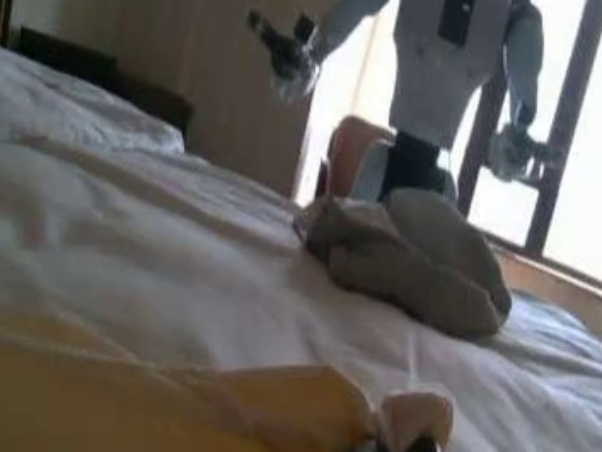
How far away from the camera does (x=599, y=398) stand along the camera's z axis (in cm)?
66.5

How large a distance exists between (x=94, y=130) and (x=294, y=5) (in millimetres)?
2267

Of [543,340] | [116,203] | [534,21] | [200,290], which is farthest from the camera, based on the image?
[534,21]

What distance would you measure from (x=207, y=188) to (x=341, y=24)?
0.695m

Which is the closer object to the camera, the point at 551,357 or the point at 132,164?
the point at 551,357

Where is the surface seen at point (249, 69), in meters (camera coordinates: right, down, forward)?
(-0.272, -0.647, 3.155)

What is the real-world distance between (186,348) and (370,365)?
0.578 feet

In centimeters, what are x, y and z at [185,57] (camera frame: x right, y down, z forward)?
(-62.9, -69.5, 318.6)

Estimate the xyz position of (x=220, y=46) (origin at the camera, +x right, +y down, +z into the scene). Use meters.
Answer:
(-0.431, -0.737, 3.169)

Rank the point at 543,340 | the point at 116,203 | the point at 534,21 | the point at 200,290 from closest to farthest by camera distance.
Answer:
1. the point at 200,290
2. the point at 116,203
3. the point at 543,340
4. the point at 534,21

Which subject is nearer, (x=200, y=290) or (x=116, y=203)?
(x=200, y=290)

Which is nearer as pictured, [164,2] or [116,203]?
[116,203]

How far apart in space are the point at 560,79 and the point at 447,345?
397.9 centimetres

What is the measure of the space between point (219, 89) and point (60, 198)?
260.1cm

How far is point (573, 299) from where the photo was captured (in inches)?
150.33

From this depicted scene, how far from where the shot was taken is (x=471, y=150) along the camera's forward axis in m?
4.125

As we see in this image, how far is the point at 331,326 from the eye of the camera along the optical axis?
57.4 cm

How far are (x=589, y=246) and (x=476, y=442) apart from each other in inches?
162.86

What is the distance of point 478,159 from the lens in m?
4.089

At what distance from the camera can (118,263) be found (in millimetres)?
528

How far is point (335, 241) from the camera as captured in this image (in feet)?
2.916

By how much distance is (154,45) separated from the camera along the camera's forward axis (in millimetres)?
3204

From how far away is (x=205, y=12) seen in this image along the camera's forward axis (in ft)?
10.431
